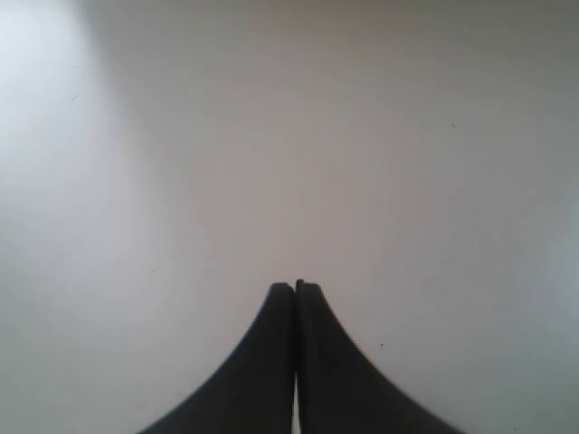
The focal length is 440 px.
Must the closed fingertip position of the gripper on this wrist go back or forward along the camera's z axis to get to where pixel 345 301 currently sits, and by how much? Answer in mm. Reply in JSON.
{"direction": "forward", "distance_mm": 144}

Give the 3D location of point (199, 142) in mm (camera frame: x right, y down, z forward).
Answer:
(-77, -47, 387)

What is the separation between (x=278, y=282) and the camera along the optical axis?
273mm

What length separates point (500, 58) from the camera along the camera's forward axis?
1.562 ft

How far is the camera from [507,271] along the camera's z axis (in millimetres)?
279

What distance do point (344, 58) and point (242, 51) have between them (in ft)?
0.378

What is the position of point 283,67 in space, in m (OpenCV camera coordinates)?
(-0.005, -0.139, 0.480)

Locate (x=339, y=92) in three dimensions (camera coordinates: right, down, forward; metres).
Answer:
(0.051, -0.103, 0.440)

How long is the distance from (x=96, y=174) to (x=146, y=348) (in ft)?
0.552

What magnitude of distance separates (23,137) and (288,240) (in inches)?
10.37

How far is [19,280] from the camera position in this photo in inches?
11.02

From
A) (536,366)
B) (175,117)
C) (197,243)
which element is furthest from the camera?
(175,117)

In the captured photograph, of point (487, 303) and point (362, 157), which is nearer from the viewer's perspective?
point (487, 303)

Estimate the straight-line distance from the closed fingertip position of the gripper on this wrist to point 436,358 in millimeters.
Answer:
150

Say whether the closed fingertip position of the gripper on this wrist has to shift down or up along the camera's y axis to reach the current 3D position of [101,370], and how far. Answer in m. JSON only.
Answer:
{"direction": "down", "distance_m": 0.059}

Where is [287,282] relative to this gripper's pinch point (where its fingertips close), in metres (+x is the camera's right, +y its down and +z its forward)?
(-0.002, 0.021, 0.155)

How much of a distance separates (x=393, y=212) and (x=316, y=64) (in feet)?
0.752

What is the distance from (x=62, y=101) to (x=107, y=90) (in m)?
0.042

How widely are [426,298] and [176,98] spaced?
0.996ft

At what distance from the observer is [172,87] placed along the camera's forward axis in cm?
45.6

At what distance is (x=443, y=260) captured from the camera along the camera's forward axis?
28.6cm

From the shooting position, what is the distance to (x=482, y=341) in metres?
0.245

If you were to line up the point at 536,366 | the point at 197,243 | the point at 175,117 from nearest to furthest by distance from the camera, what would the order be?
the point at 536,366 → the point at 197,243 → the point at 175,117

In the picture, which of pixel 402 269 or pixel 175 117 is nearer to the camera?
pixel 402 269

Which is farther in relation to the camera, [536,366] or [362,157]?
[362,157]

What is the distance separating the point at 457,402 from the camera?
220 mm

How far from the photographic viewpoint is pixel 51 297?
0.270 m
